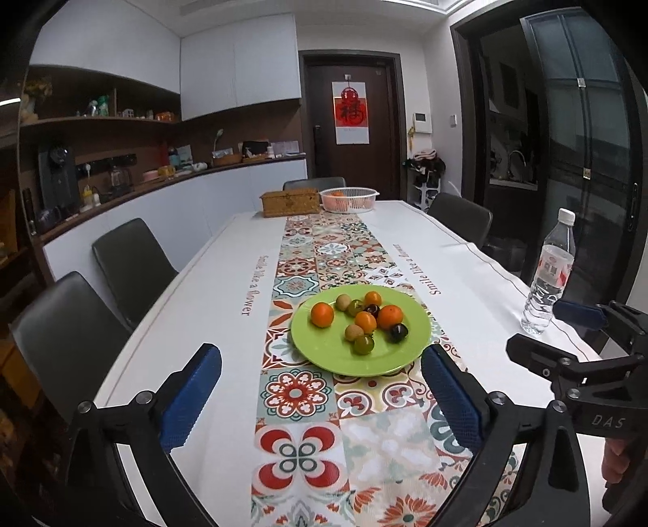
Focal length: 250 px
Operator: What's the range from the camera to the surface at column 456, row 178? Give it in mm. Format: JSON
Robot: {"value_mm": 1760}
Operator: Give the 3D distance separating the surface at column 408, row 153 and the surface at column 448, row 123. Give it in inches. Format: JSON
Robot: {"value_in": 21.1}
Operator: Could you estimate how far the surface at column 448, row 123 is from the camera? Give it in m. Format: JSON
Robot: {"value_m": 1.642}
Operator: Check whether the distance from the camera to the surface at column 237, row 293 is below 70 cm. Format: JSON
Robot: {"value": true}
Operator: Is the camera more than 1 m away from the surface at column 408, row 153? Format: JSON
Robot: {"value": true}
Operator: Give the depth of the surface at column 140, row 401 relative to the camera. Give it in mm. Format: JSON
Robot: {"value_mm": 62}
